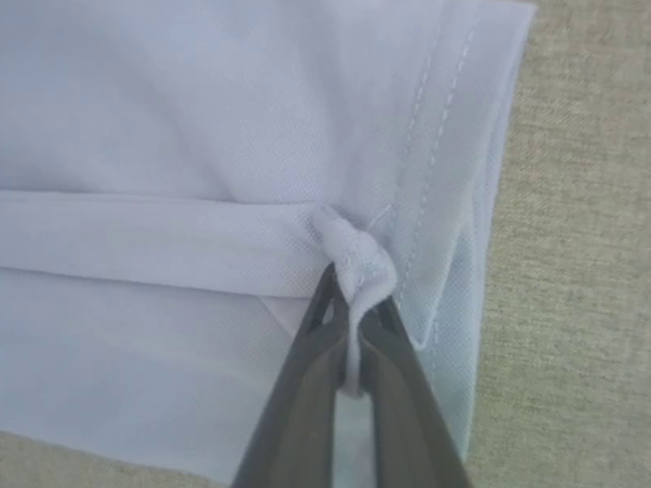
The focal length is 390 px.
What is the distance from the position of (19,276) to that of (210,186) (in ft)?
0.247

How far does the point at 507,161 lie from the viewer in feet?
0.329

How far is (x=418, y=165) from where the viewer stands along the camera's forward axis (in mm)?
94

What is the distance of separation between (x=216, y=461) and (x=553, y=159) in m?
0.129

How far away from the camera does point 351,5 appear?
0.305 feet

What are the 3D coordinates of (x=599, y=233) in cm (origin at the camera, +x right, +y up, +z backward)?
(7.0, 0.3, -9.7)

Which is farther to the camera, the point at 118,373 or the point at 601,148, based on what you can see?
the point at 118,373

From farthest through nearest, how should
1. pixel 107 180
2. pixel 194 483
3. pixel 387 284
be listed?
pixel 194 483
pixel 107 180
pixel 387 284

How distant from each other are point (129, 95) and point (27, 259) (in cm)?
6.1

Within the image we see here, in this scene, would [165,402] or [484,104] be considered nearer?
[484,104]

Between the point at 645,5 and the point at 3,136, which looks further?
the point at 3,136

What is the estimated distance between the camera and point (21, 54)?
116 millimetres

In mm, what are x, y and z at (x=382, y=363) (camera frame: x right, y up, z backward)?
(11, -22, -73)

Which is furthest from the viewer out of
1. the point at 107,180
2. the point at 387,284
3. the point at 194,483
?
the point at 194,483

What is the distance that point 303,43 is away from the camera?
0.097 m

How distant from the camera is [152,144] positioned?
111 mm

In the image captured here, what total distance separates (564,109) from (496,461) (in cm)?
9.5

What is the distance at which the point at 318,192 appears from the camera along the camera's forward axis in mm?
101

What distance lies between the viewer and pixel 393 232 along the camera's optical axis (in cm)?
9.8

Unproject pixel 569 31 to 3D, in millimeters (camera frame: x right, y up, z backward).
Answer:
(62, 54, -96)

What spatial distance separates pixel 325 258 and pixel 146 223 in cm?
5.2

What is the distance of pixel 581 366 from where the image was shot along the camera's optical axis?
3.94 inches

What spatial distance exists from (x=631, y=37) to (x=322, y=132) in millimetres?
81
